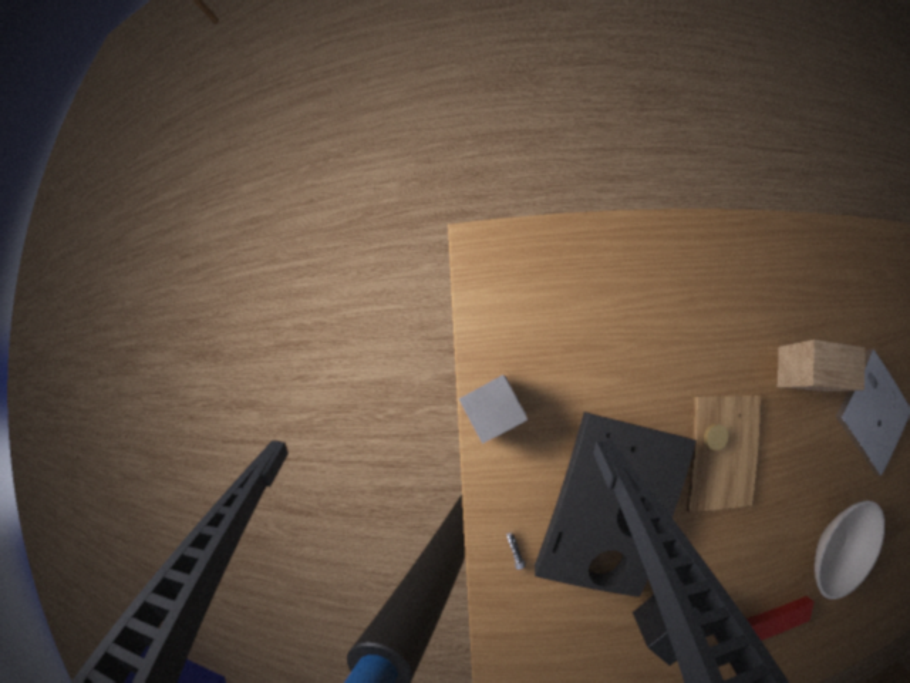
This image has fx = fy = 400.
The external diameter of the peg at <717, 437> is 3 centimeters.
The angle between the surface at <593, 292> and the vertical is 90°.
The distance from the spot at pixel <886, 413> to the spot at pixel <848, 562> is 21 centimeters.
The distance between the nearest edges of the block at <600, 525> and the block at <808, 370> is 14 centimeters.
